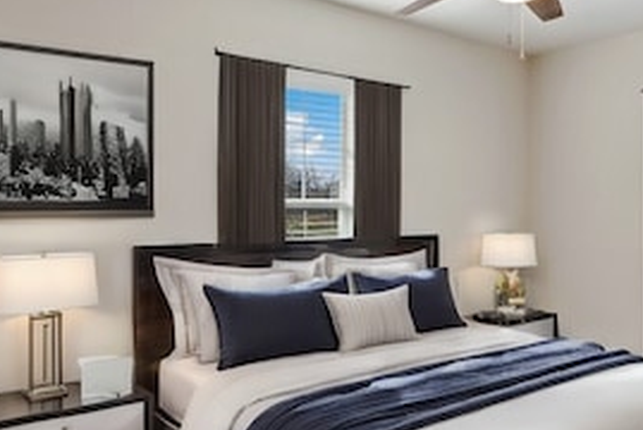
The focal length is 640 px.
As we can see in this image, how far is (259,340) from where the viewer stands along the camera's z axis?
3116mm

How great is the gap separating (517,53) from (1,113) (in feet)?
12.7

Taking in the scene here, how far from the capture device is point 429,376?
9.00ft

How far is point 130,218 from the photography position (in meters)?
3.47

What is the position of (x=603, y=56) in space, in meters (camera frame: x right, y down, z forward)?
(2.22, -1.24, 4.69)

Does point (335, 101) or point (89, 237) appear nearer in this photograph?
point (89, 237)

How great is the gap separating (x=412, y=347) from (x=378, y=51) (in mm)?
2166

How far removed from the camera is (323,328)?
10.8 feet

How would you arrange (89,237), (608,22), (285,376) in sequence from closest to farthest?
(285,376) → (89,237) → (608,22)

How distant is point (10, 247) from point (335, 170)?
1.96 metres

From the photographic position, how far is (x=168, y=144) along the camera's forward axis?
3.58 metres

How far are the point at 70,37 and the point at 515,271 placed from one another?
3.63 metres

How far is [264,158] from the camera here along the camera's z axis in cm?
388

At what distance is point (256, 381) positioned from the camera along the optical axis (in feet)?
8.91

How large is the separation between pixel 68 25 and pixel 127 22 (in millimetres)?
292

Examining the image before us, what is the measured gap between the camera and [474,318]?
4816 millimetres

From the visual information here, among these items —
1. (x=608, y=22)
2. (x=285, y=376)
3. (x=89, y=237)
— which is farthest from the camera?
(x=608, y=22)

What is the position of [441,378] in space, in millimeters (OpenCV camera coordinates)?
(535, 707, 2715)

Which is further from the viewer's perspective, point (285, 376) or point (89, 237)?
point (89, 237)

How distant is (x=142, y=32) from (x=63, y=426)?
77.5 inches

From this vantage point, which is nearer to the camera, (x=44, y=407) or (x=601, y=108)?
(x=44, y=407)

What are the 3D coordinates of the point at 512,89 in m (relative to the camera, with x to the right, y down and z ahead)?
(1.65, -1.07, 5.21)

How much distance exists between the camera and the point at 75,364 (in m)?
3.29
